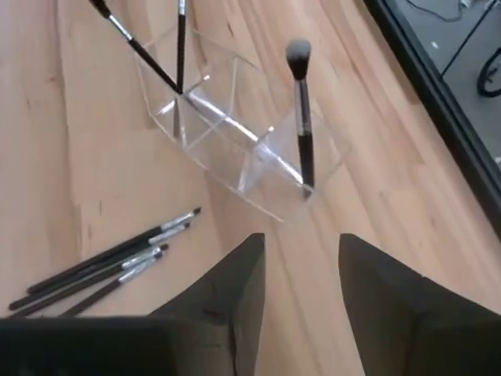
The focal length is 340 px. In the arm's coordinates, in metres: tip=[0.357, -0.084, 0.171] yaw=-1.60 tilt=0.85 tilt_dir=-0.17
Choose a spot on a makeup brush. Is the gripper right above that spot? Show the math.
Makeup brush: at (299, 50)
Spot straight below the gripper: (251, 317)
Gap right in the picture ~ 0.014 m
Gap up in the picture ~ 0.159 m
Picture right, in the arm's axes = (cos(yaw), sin(yaw)) = (cos(-1.60), sin(-1.60)) = (-0.029, -1.000)
Picture up, in the arm's axes = (-sin(yaw), cos(yaw)) = (1.000, -0.029)
Move = gap right * picture right + gap up * picture up = 0.014 * (-0.029, -1.000) + 0.159 * (1.000, -0.029) = (0.159, -0.019) m
Target = tip + move = (0.357, -0.084) + (0.159, -0.019) = (0.516, -0.103) m
Distance to move = sqrt(0.159**2 + (-0.019)**2) = 0.160 m
Lined up (within 0.02 m)? 0.160 >= 0.02, so no
